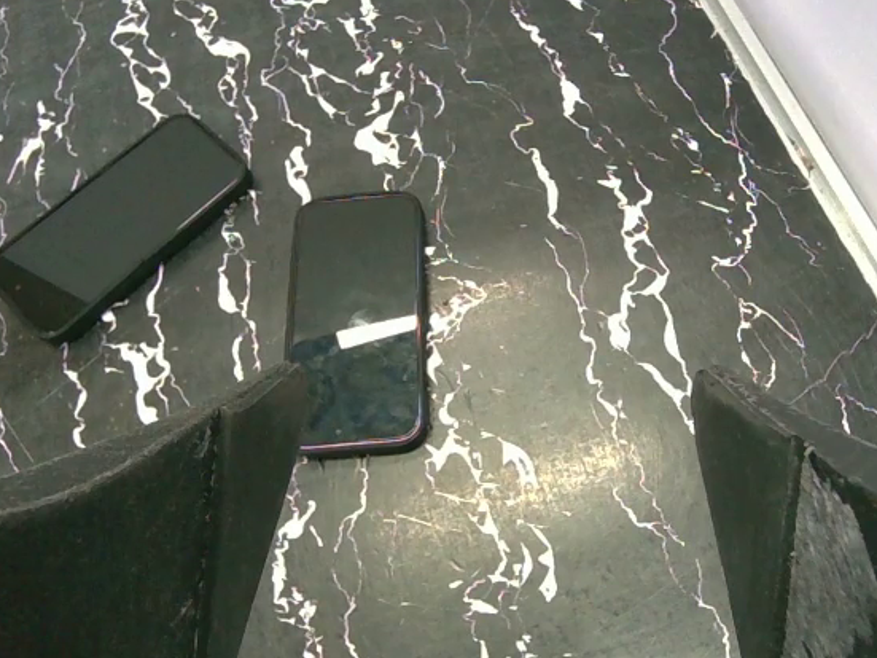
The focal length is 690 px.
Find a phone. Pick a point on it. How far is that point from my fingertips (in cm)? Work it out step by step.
Where the fingertips would meet: pixel (494, 380), depth ≈ 14.9 cm
Phone: pixel (77, 260), depth ≈ 39.7 cm
Forward = object depth − fingertip depth = 39.7 − 14.9 = 24.8 cm
Right of the fingertips ≈ -25.6 cm
Down from the fingertips ≈ -4.0 cm
Total distance = √(forward² + right² + down²) = √(24.8² + (-25.6)² + (-4.0)²) = 35.9 cm
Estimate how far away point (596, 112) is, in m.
0.44
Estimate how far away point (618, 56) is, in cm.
45.4
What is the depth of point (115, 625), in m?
0.08
